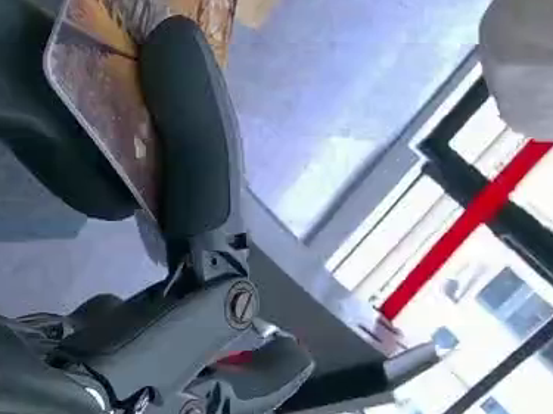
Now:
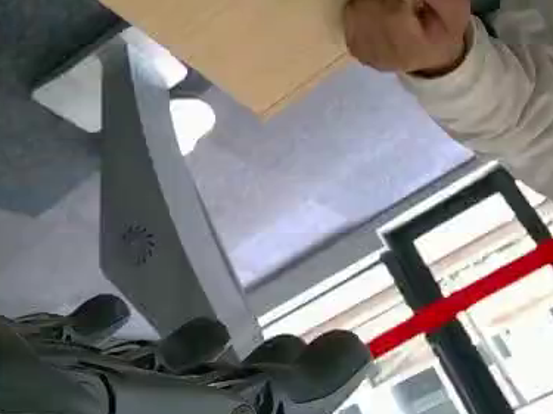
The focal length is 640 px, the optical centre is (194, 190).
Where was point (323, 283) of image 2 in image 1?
[376, 211]
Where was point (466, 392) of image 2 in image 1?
[552, 273]
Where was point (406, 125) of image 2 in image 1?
[404, 28]
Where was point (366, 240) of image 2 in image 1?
[402, 158]
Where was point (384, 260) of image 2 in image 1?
[425, 171]
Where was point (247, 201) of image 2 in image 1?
[272, 157]
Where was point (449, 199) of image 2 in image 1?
[470, 91]
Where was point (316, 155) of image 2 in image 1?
[326, 90]
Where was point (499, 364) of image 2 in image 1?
out of view
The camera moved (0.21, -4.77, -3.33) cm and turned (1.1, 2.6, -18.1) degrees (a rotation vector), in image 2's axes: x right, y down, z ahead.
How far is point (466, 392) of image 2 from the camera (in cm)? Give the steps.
Same point in image 1: (552, 273)
Lens distortion: small
Corrected for the turn = (552, 273) rotated by (-1.1, -2.6, 18.1) degrees = (473, 384)
Parallax in y = 384 - 392 = -8 px, too small to triangulate
Depth ~ 336.8 cm
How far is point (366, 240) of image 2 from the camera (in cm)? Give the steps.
Same point in image 1: (402, 158)
Lens distortion: small
Corrected for the turn = (402, 158) rotated by (-1.1, -2.6, 18.1) degrees = (369, 231)
Parallax in y = 231 - 240 = -9 px, too small to triangulate
Depth ~ 396.6 cm
